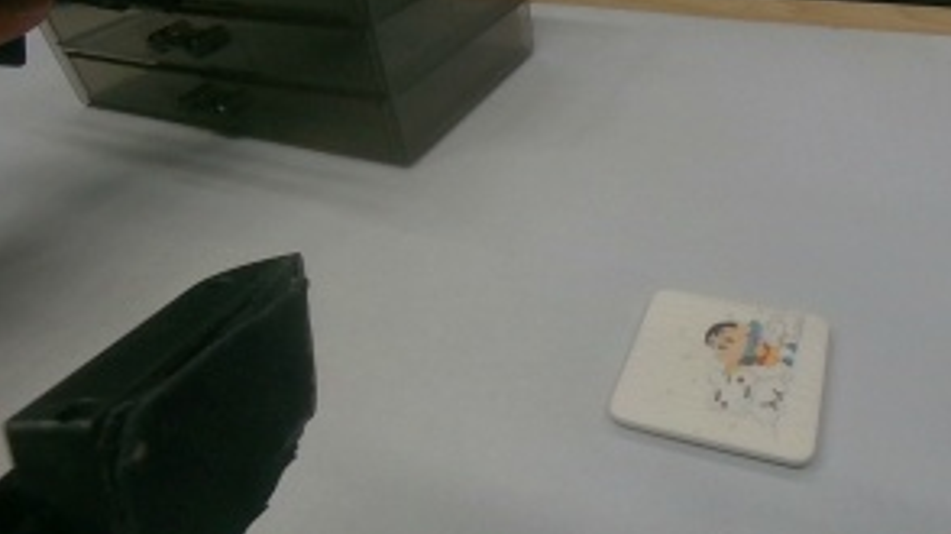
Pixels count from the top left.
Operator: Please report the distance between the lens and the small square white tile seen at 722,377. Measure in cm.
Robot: The depth is 21 cm.
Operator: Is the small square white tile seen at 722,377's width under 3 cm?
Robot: No.
